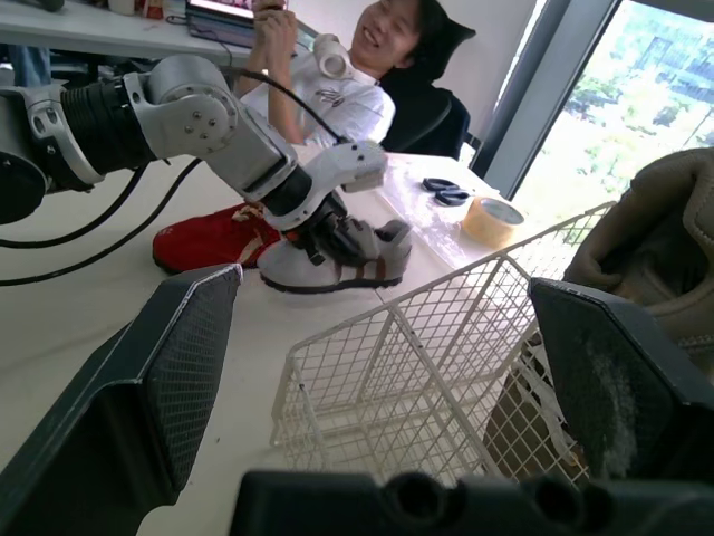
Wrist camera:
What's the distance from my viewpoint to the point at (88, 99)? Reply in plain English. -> Depth: 10.6 inches.
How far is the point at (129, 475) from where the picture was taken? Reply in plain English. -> The point at (129, 475) sits about 2.4 inches away.
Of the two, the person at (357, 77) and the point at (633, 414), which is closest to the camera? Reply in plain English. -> The point at (633, 414).
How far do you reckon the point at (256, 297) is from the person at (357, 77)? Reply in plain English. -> My estimate is 26.8 inches.
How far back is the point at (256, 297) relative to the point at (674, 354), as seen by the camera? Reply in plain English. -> 13.9 inches more distance.
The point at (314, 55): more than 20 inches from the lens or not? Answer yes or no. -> yes
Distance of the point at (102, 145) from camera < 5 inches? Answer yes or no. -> no
